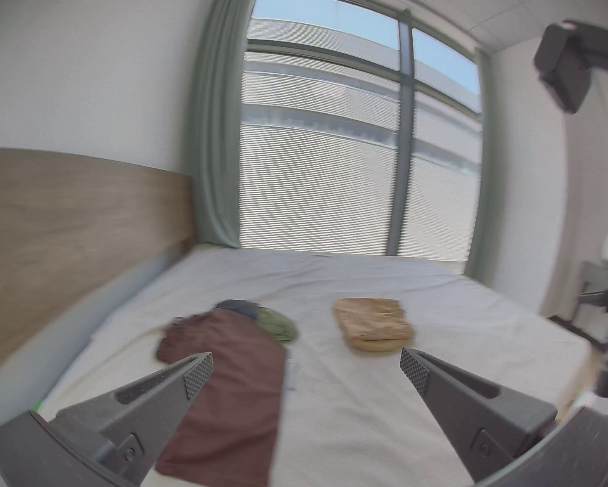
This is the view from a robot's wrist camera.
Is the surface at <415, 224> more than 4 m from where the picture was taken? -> No.
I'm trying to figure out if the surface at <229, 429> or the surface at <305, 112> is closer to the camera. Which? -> The surface at <229, 429>.
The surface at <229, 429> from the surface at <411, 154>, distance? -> 1.95 m.
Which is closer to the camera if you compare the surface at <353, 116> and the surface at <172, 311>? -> The surface at <172, 311>.
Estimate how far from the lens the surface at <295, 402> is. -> 0.33 m.
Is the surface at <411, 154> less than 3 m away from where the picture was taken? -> Yes.
